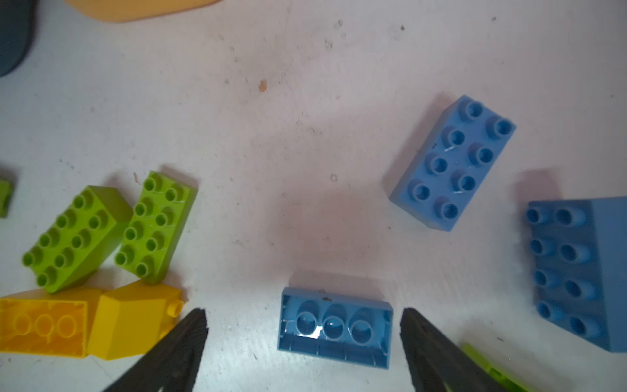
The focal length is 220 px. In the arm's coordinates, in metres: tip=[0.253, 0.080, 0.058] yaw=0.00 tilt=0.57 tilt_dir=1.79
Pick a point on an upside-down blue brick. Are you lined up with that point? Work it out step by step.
Upside-down blue brick: pixel (334, 327)
Going straight down, the gripper lands at: (307, 288)
Gap right in the picture ≈ 0.016 m
Gap up in the picture ≈ -0.020 m
Picture right, in the arm's axes = (cos(yaw), sin(yaw)) = (cos(0.00), sin(0.00)) = (1.000, 0.000)
Picture up, in the arm's axes = (-sin(yaw), cos(yaw)) = (0.000, 1.000)
Move = gap right × picture right + gap up × picture up = 0.016 × (1.000, 0.000) + (-0.020) × (0.000, 1.000) = (0.016, -0.020) m
Target = tip + move = (0.253, 0.080) + (0.016, -0.020) = (0.269, 0.060) m
Distance to move = √(0.016² + (-0.020)²) = 0.026 m
Lined up (within 0.02 m)? 0.026 ≥ 0.02, so no
